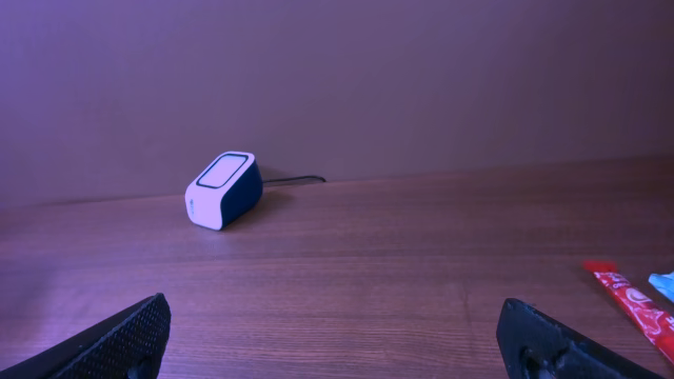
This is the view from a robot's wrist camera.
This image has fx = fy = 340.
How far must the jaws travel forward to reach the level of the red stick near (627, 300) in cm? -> 15.8 centimetres
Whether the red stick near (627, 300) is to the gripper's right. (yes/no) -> yes
